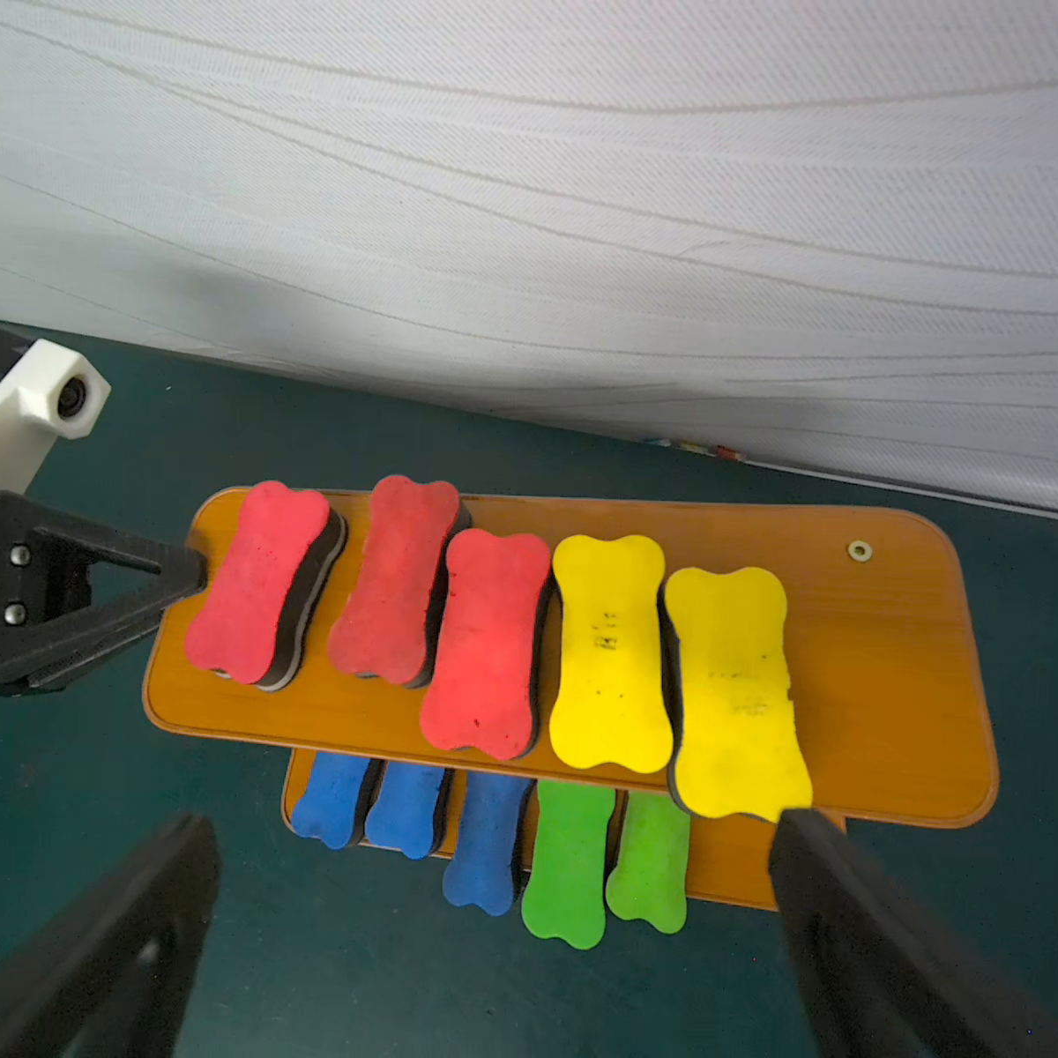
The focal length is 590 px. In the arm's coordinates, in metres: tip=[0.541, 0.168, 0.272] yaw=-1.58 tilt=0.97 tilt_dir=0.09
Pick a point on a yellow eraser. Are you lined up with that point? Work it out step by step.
Yellow eraser: at (611, 725)
Spot straight below the gripper: (549, 865)
Offset right in the picture: about 0.025 m
Offset up in the picture: about 0.034 m
Picture right, in the arm's axes = (cos(yaw), sin(yaw)) = (cos(-1.58), sin(-1.58)) = (-0.009, -1.000)
Picture up, in the arm's axes = (-sin(yaw), cos(yaw)) = (1.000, -0.009)
Move = offset right * picture right + offset up * picture up = 0.025 * (-0.009, -1.000) + 0.034 * (1.000, -0.009) = (0.034, -0.025) m
New position = tip + move = (0.541, 0.168) + (0.034, -0.025) = (0.575, 0.143) m
Distance to move = sqrt(0.034^2 + (-0.025)^2) = 0.042 m
Lined up (within 0.02 m)? 0.042 >= 0.02, so no
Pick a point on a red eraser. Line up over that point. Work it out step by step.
Red eraser: at (475, 711)
Spot straight below the gripper: (549, 865)
Offset right in the picture: about -0.016 m
Offset up in the picture: about 0.041 m
Picture right, in the arm's axes = (cos(yaw), sin(yaw)) = (cos(-1.58), sin(-1.58)) = (-0.009, -1.000)
Picture up, in the arm's axes = (-sin(yaw), cos(yaw)) = (1.000, -0.009)
Move = offset right * picture right + offset up * picture up = -0.016 * (-0.009, -1.000) + 0.041 * (1.000, -0.009) = (0.041, 0.016) m
New position = tip + move = (0.541, 0.168) + (0.041, 0.016) = (0.582, 0.184) m
Distance to move = sqrt(0.041^2 + 0.016^2) = 0.044 m
Already lined up (within 0.02 m)? 0.044 >= 0.02, so no
